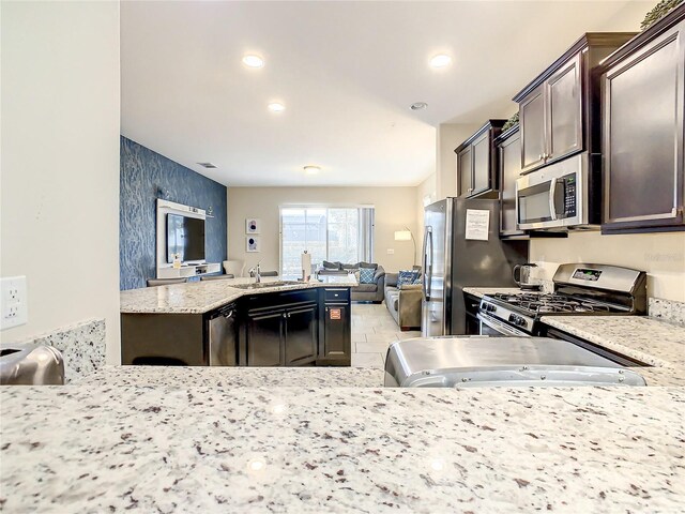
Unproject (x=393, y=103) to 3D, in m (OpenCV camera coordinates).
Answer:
(0.50, -1.52, 3.42)

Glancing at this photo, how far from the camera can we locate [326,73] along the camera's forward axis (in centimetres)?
282

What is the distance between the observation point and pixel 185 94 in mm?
3234

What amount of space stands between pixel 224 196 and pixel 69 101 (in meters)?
7.57

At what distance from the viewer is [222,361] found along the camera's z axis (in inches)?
94.1

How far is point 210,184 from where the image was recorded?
7.35m

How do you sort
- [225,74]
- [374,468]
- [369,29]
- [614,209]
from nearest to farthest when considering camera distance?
[374,468]
[614,209]
[369,29]
[225,74]

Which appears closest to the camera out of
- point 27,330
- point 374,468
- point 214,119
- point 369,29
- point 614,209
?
point 374,468

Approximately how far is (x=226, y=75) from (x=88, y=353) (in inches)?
103

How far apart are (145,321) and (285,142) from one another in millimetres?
3294

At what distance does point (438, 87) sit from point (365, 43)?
96 cm

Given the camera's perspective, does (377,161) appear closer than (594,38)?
No

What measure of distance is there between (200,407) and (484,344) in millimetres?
942

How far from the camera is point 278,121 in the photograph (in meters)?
3.93

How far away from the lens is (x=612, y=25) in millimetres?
2197

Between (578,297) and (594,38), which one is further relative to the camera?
(578,297)

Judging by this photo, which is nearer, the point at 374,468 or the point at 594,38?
the point at 374,468

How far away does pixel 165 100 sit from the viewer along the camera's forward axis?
11.0ft

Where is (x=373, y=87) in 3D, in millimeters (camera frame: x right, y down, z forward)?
(272, -1512, 3074)

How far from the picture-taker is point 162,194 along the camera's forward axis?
5449 millimetres

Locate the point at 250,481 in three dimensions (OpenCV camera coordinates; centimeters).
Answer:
(-10, 23, 36)

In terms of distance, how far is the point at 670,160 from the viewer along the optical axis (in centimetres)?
149

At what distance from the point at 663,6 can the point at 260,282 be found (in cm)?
338
